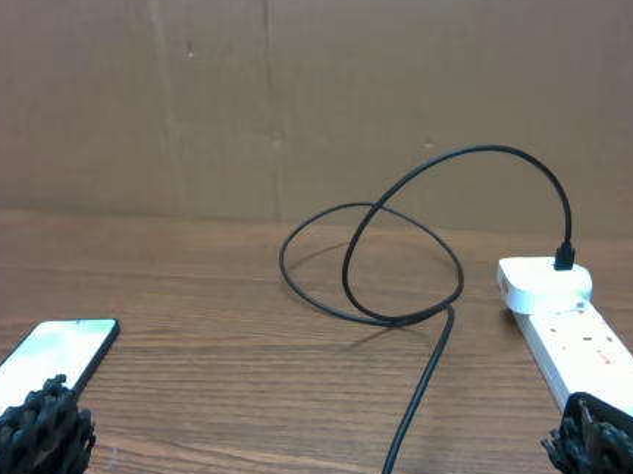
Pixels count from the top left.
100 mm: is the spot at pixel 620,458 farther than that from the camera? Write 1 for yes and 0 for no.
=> 0
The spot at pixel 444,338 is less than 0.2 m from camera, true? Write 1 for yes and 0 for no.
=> 0
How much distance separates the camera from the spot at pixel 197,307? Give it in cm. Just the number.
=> 46.9
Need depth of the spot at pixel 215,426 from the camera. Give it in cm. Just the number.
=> 33.1
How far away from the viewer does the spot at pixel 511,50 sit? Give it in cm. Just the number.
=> 51.8
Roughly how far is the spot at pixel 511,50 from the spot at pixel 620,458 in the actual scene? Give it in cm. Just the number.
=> 53.1
